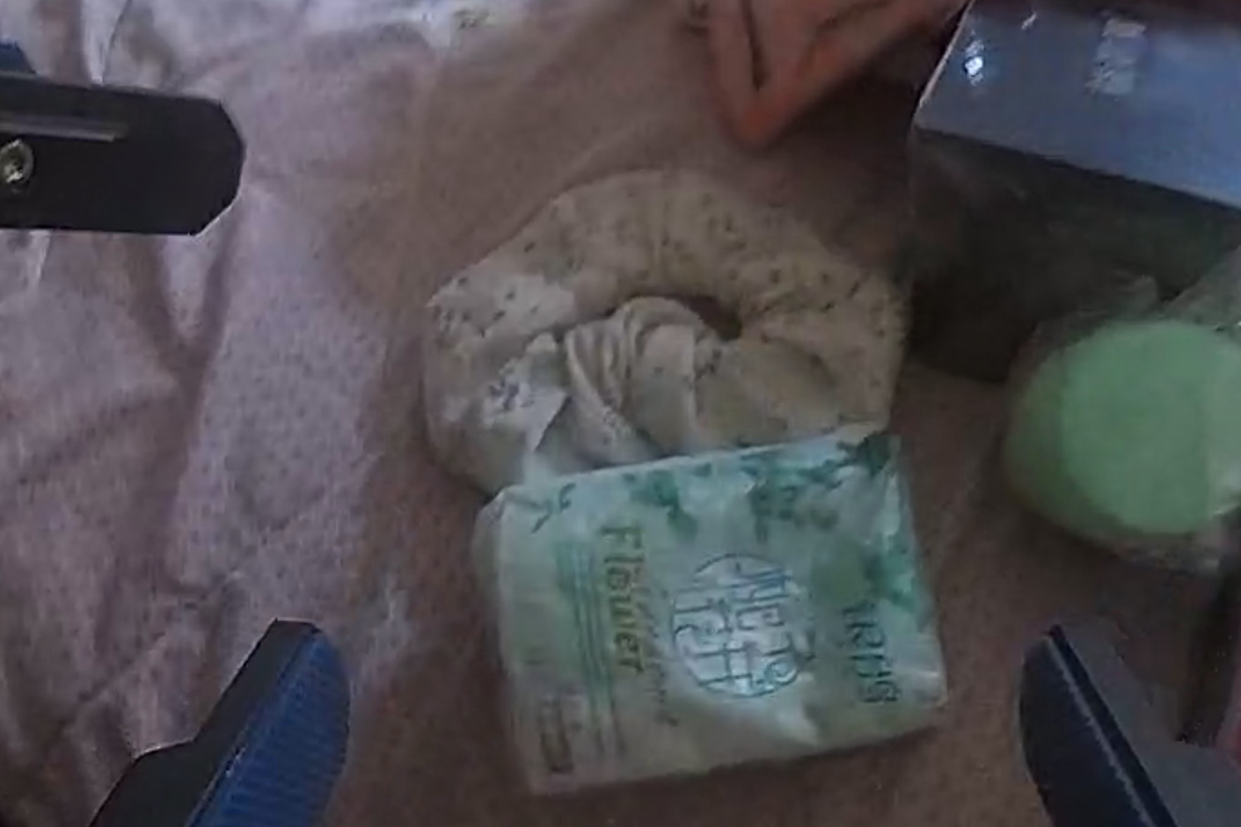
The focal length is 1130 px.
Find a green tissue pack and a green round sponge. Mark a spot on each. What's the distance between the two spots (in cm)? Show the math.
Green tissue pack: pixel (718, 608), depth ~ 18.8 cm
Green round sponge: pixel (1147, 435), depth ~ 18.5 cm
Offset in the image plane ~ 8.0 cm
Depth offset = 18.8 - 18.5 = 0.3 cm
Distance = sqrt(offset in the image plane**2 + depth offset**2) = sqrt(8.0**2 + 0.3**2) = 8.0 cm
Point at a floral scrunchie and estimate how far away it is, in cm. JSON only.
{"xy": [663, 334], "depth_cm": 22.7}
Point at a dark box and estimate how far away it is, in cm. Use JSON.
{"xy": [1101, 152], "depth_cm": 19.6}
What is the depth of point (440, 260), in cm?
26.9
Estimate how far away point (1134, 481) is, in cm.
18.4
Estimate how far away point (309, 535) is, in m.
0.228
